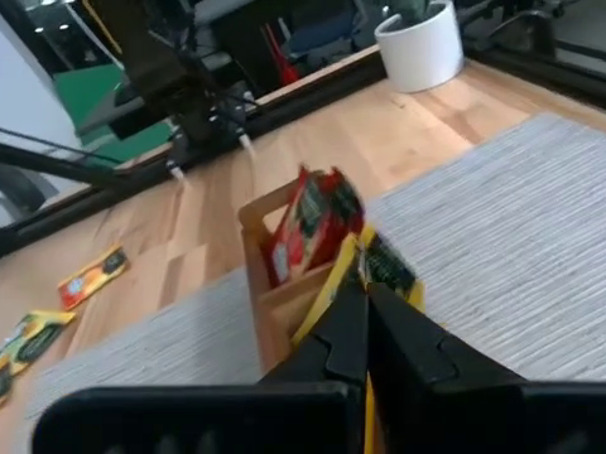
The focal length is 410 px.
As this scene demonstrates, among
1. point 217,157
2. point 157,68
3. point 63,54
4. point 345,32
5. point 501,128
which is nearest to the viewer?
point 501,128

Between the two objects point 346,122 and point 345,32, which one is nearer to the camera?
point 346,122

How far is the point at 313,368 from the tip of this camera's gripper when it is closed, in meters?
0.049

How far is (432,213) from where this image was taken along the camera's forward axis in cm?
30.4

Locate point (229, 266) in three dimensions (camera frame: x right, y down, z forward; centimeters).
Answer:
(-6.4, 3.5, 36.7)

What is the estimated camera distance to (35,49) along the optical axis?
10.718 ft

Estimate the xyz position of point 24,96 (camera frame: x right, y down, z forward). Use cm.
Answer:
(-198.5, -93.5, 305.4)

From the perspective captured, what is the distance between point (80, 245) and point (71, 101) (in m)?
3.264

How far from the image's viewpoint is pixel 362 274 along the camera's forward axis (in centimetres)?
19.5

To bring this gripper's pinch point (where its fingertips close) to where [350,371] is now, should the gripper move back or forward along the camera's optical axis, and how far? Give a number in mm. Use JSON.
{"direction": "back", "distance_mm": 47}

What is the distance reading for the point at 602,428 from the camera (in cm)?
3.4

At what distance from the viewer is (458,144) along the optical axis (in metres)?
0.365

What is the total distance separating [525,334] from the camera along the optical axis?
0.659 feet

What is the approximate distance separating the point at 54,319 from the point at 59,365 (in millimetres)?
74

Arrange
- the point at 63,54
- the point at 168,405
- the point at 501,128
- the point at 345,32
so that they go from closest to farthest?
the point at 168,405 < the point at 501,128 < the point at 345,32 < the point at 63,54

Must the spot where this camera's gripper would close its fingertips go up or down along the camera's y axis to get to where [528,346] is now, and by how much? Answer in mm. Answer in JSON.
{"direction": "down", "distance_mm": 41}

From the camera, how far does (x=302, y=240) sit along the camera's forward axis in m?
0.249

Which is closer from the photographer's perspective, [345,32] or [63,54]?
[345,32]

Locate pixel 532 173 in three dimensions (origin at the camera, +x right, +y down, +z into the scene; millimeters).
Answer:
(170, -40, 291)

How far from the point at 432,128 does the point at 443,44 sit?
0.410 feet

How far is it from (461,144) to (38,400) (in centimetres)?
41.0

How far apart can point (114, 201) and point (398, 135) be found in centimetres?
42.6

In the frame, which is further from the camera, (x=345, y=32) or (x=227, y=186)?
(x=345, y=32)

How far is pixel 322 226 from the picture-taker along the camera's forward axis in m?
0.234

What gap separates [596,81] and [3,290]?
27.12 inches

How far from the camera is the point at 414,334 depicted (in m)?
0.073

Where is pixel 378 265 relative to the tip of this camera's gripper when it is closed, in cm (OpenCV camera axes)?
(1.8, 0.0, 8.8)
